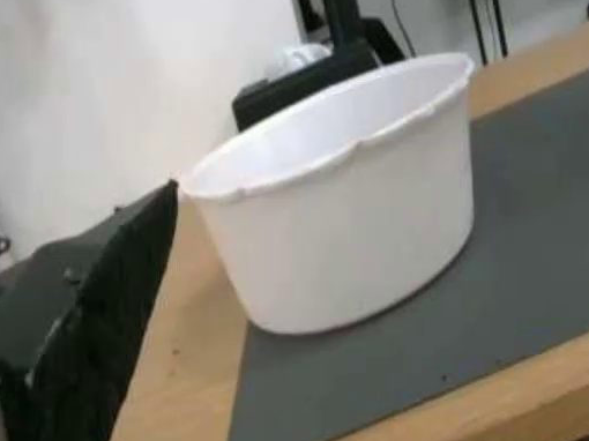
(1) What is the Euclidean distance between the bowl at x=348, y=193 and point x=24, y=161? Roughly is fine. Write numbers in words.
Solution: twenty-nine inches
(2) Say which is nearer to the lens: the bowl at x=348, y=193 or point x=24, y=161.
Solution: the bowl at x=348, y=193
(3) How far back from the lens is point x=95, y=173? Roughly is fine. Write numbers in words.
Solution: thirty-six inches
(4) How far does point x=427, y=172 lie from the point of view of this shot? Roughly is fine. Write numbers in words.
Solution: fourteen inches
